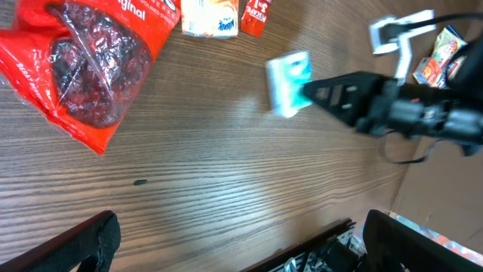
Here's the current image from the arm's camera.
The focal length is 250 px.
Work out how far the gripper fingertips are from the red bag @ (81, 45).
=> From the fingertips, the distance to the red bag @ (81, 45) comes to 131 mm.
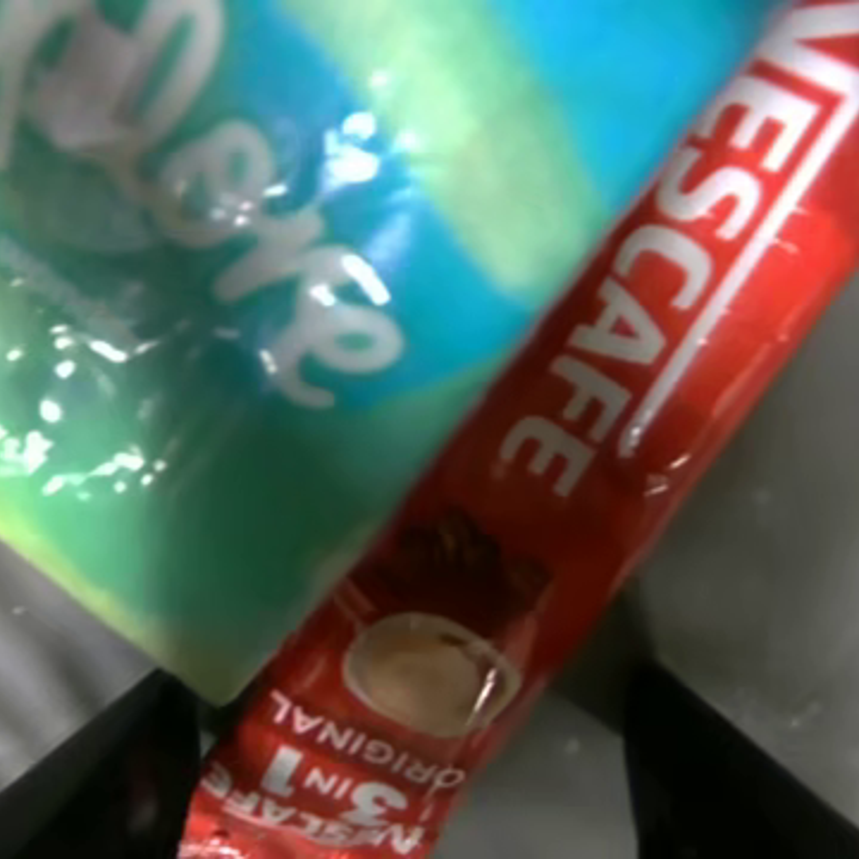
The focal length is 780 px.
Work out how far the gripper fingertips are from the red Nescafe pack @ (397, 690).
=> From the fingertips, the distance to the red Nescafe pack @ (397, 690) comes to 12 mm.
